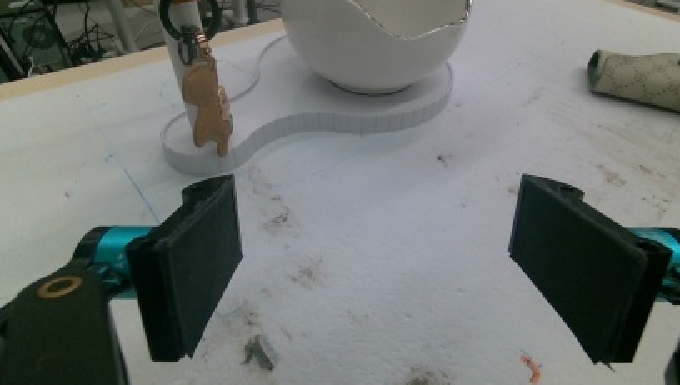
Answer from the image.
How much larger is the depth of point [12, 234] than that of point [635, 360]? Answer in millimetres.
33 millimetres

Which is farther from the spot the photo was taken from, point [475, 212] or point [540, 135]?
point [540, 135]

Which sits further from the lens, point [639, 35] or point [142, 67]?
point [639, 35]

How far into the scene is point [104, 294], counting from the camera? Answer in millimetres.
61 millimetres

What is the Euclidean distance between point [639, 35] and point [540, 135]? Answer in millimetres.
322 millimetres

